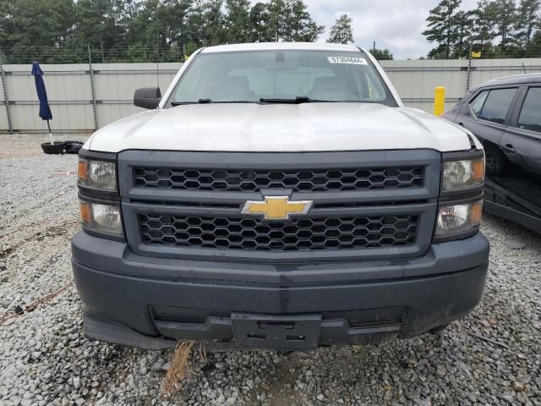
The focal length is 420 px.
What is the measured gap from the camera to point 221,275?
172cm

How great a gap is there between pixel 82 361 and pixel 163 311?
947 mm

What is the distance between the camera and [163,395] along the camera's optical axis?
2125 mm

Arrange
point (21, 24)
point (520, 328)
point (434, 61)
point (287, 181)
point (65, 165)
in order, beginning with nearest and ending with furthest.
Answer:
point (287, 181)
point (520, 328)
point (65, 165)
point (434, 61)
point (21, 24)

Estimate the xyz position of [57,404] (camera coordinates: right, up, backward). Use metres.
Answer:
(-1.05, -0.99, -2.07)

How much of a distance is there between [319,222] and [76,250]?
1095mm

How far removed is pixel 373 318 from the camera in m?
1.77

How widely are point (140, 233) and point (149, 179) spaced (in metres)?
0.24

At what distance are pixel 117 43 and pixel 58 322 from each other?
62.9 meters

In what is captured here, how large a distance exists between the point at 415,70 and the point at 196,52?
543 inches

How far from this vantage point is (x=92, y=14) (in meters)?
59.1

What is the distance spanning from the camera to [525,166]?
3.81 metres

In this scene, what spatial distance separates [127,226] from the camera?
1.83m

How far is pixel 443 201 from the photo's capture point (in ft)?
5.89

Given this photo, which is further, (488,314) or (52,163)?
(52,163)

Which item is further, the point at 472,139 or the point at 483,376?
the point at 483,376

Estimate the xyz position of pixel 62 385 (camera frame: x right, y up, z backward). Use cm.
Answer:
(-108, -95, -220)

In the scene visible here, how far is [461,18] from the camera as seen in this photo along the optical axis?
60188 millimetres

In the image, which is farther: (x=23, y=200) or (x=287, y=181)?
(x=23, y=200)

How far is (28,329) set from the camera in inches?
107

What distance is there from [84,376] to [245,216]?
136 centimetres

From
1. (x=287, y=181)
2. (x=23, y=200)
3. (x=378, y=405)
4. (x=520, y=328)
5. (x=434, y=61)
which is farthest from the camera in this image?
(x=434, y=61)

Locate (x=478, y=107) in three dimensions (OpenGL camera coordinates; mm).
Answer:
(2464, 1125, -4980)
